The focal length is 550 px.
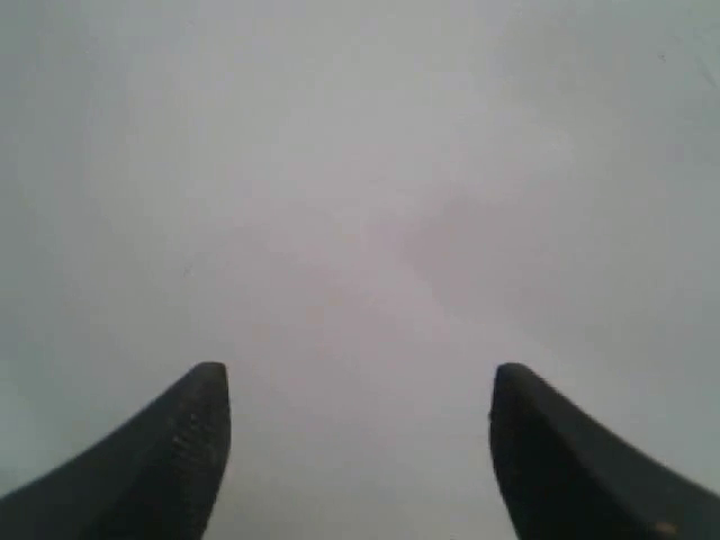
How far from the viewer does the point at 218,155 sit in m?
0.300

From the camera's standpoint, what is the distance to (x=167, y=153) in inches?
12.20

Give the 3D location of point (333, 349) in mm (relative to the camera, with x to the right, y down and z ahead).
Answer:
(-14, 57, 311)

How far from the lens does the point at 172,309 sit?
0.342 meters

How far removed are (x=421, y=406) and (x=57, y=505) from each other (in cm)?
24.9

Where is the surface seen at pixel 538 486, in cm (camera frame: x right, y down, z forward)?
(3.0, 4.0, 9.5)

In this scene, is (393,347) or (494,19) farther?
(393,347)

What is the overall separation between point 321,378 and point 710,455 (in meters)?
0.191

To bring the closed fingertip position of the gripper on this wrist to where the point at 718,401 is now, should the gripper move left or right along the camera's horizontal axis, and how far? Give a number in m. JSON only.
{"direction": "right", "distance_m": 0.146}

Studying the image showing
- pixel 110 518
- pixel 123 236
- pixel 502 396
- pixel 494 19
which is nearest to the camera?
pixel 110 518

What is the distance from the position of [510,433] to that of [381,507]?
10.44 inches

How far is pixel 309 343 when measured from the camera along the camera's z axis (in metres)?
0.316

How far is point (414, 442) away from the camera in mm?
312

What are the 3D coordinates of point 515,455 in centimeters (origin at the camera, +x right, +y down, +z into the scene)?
(2.9, 3.9, 10.4)

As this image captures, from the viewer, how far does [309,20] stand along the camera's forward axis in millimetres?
267

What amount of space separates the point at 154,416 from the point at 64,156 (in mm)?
285

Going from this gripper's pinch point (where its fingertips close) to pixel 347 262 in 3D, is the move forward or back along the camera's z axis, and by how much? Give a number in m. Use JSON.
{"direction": "forward", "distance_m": 0.170}

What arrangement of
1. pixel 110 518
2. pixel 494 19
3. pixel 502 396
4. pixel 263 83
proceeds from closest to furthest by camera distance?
1. pixel 110 518
2. pixel 502 396
3. pixel 494 19
4. pixel 263 83

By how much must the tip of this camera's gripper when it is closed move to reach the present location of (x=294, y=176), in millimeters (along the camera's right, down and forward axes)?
(-35, -71, 168)

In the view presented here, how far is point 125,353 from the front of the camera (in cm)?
36.4

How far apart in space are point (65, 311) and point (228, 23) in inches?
8.35

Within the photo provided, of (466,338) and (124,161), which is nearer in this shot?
(466,338)

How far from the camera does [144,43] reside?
0.980 ft

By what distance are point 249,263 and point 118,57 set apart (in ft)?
0.434

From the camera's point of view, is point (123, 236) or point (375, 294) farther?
point (123, 236)

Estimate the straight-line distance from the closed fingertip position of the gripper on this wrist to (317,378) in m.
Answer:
0.209

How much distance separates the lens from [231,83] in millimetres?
288
